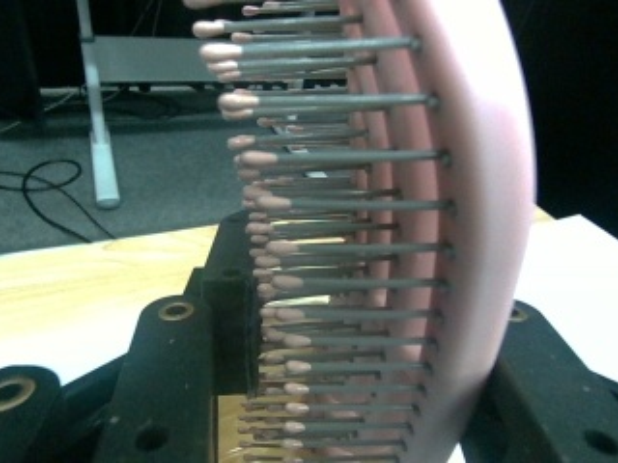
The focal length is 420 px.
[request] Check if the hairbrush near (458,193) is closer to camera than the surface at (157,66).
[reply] Yes
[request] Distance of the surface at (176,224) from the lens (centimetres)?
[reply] 126.0 centimetres
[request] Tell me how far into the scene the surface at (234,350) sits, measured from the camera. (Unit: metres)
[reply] 0.081 metres
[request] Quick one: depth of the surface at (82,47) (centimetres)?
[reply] 125.4 centimetres
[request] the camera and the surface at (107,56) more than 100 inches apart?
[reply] No
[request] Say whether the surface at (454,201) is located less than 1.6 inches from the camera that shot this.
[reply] No
